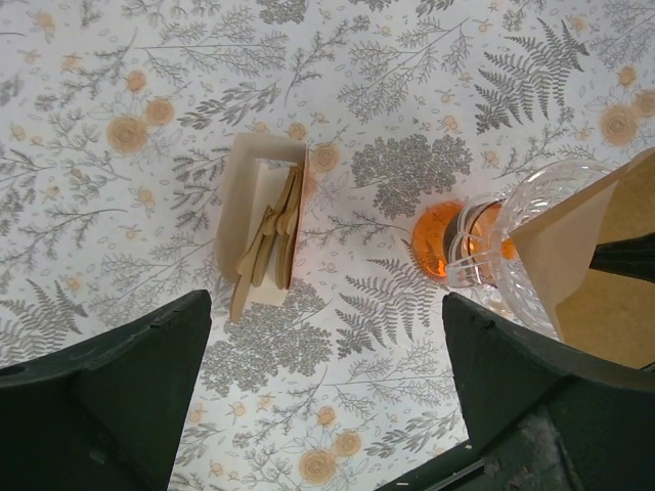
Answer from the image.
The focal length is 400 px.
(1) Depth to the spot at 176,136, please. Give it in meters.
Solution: Around 0.412m.
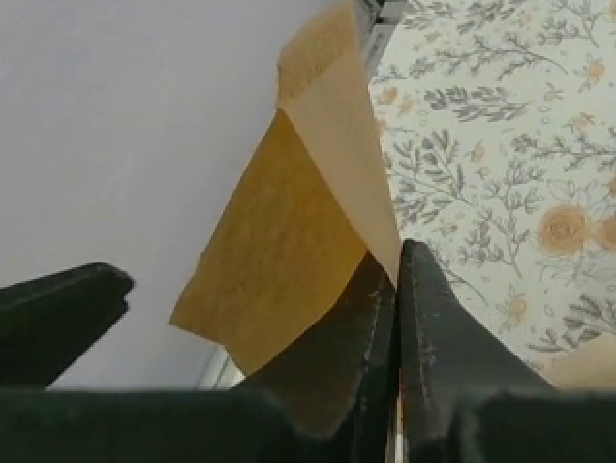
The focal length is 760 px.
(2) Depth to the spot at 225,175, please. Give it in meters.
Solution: Around 0.736m.
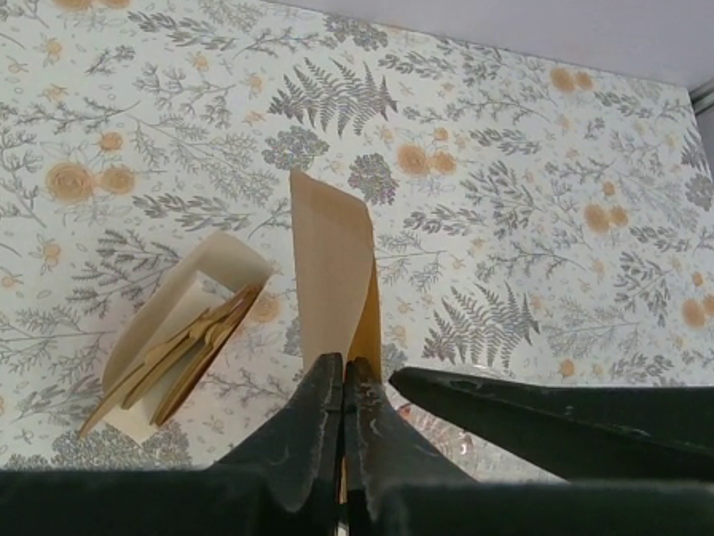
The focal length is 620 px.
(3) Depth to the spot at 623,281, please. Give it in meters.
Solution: Around 0.780m.
